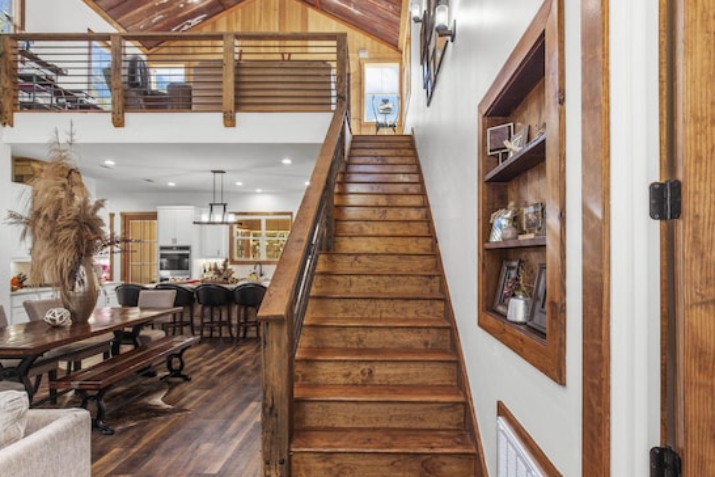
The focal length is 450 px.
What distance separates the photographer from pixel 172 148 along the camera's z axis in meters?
6.15

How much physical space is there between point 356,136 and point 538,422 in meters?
5.88

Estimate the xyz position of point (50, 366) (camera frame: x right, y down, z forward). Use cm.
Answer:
(-262, 110, 394)

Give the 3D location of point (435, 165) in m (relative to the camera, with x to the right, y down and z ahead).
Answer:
(0.71, -0.65, 4.02)

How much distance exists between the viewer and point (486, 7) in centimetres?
213

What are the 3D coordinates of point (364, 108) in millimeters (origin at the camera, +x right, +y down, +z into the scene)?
(191, -3225, 11163)

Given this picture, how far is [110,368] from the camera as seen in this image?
12.1 ft

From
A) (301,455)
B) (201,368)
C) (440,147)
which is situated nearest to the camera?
(301,455)

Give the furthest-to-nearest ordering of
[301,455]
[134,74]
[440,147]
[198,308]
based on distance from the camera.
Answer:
[198,308] → [134,74] → [440,147] → [301,455]

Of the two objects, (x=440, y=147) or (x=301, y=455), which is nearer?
(x=301, y=455)

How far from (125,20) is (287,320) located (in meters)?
10.3

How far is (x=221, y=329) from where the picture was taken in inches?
284

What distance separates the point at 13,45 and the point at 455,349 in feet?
21.7

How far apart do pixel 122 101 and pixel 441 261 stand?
473 cm

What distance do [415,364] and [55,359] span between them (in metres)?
3.28

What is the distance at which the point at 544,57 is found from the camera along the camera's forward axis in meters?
1.48

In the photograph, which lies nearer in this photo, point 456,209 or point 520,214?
point 520,214

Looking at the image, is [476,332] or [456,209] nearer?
[476,332]

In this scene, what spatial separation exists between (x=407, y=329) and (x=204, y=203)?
8755mm

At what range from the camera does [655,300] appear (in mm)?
933

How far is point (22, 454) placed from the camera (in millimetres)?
1568

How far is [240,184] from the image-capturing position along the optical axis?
9.19 metres

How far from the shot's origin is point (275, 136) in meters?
5.88
